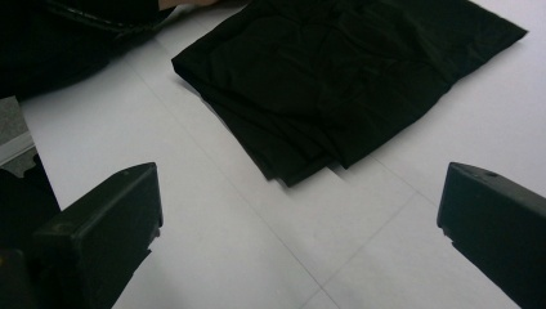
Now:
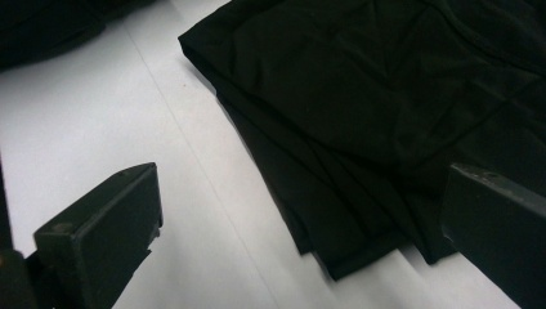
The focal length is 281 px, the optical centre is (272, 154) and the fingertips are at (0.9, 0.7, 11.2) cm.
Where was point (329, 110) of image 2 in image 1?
[277, 93]
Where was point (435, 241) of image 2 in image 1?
[347, 154]
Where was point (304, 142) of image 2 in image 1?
[263, 114]
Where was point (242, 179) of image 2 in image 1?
[224, 144]
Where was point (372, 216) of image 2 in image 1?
[309, 148]
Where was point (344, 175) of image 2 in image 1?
[290, 128]
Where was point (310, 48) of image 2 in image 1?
[261, 59]
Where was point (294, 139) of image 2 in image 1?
[256, 113]
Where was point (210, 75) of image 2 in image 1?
[195, 83]
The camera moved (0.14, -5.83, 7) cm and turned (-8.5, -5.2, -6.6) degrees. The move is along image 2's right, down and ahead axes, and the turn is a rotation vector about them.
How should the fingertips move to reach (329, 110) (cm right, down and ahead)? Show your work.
In image 1: (277, 93)
Lens distortion: small
Without the rotation = (277, 93) rotated by (8.5, 5.2, 6.6) degrees = (313, 50)
Shift in y = 50 - 110 = -60 px
Pixels from centre = 50 - 154 = -104 px
Depth = (focal length * move down - pixels from centre * move ahead) / shift = (281 * (-5.83) - (-104) * 7) / (-60) = (-1638.23 - (-728)) / (-60) = -910.23 / (-60) = 15.2 cm
Right of the camera = (x - centre x) * depth / focal length = (329 - 272) * 15.2 / 281 = 3.1 cm
Down from the camera = (y - centre y) * depth / focal length = (110 - 154) * 15.2 / 281 = -2.4 cm
From the fingertips = (right, down, depth) - fingertips = (3.1, -2.4, 15.2) - (0.9, 0.7, 11.2) = (2.2, -3.1, 4.0) cm
Is that point where the fingertips would close? no
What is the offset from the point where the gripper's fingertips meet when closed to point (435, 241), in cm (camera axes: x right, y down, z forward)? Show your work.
In image 1: (347, 154)
Lens distortion: small
Without the rotation = (347, 154) rotated by (8.5, 5.2, 6.6) degrees = (378, 122)
Shift in y = 122 - 241 = -119 px
Pixels from centre = 122 - 154 = -32 px
Depth = (focal length * move down - pixels from centre * move ahead) / shift = (281 * (-5.83) - (-32) * 7) / (-119) = (-1638.23 - (-224)) / (-119) = -1414.23 / (-119) = 11.9 cm
Right of the camera = (x - centre x) * depth / focal length = (435 - 272) * 11.9 / 281 = 6.9 cm
Down from the camera = (y - centre y) * depth / focal length = (241 - 154) * 11.9 / 281 = 3.7 cm
From the fingertips = (right, down, depth) - fingertips = (6.9, 3.7, 11.9) - (0.9, 0.7, 11.2) = (6.0, 3.0, 0.7) cm
Is that point where the fingertips would close? no
